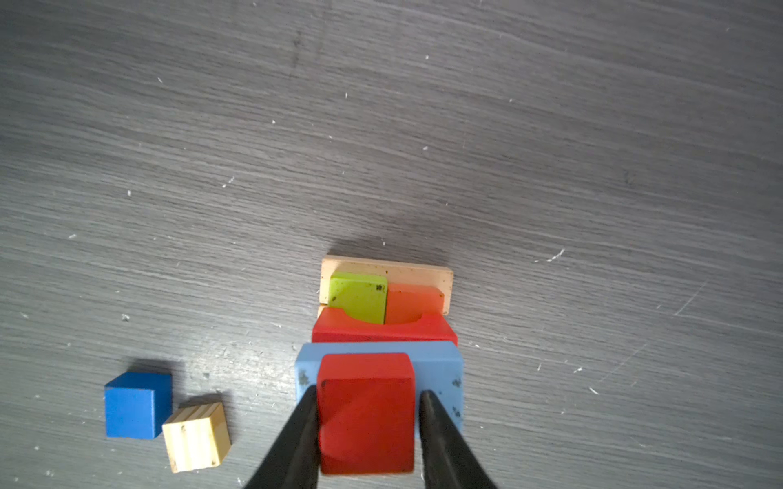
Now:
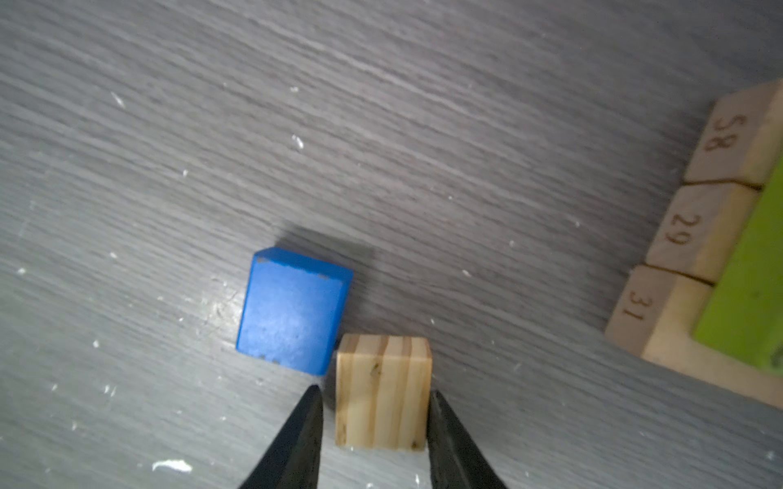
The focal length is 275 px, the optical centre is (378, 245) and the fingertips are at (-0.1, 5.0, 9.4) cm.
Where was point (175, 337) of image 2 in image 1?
[83, 433]
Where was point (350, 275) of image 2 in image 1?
[169, 379]
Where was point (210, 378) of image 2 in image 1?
[106, 450]
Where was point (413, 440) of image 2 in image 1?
[211, 461]
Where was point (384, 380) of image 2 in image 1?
[188, 433]
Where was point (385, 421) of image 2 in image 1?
[194, 454]
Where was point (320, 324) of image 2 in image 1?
[146, 414]
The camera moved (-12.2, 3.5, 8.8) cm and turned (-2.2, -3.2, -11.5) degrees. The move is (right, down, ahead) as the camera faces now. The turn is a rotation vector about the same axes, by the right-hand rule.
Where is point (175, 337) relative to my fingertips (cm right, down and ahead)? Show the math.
Match in image 1: (83, 433)
Lens distortion: small
Corrected for the turn = (83, 433) rotated by (2.2, 3.2, 11.5) degrees = (92, 352)
Shift in x = 92 − 175 = -83 px
Pixels from centre = 92 − 378 = -286 px
Depth = (focal length × move right − pixels from centre × move ahead) / shift = (275 × (-12.2) − (-286) × 8.8) / (-83) = (-3355 − (-2516.8)) / (-83) = -838.2 / (-83) = 10.1 cm
Right of the camera ≈ -7.4 cm
Down from the camera ≈ 3.2 cm
Offset = (right, down, depth) − fingertips = (-7.4, 3.2, 10.1) − (-0.1, 5.0, 9.4) = (-7.3, -1.8, 0.7) cm
Between the fingers? no
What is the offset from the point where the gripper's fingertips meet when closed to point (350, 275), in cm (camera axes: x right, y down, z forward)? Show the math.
Match in image 1: (169, 379)
Lens distortion: small
Corrected for the turn = (169, 379) rotated by (2.2, 3.2, 11.5) degrees = (175, 321)
Shift in x = 175 − 350 = -175 px
Pixels from centre = 175 − 378 = -203 px
Depth = (focal length × move right − pixels from centre × move ahead) / shift = (275 × (-12.2) − (-203) × 8.8) / (-175) = (-3355 − (-1786.4)) / (-175) = -1568.6 / (-175) = 9.0 cm
Right of the camera = (x − centre x) × depth / focal length = (350 − 378) × 9.0 / 275 = -0.9 cm
Down from the camera = (y − centre y) × depth / focal length = (275 − 245) × 9.0 / 275 = 1.0 cm
Offset = (right, down, depth) − fingertips = (-0.9, 1.0, 9.0) − (-0.1, 5.0, 9.4) = (-0.8, -4.0, -0.4) cm
Between the fingers? no
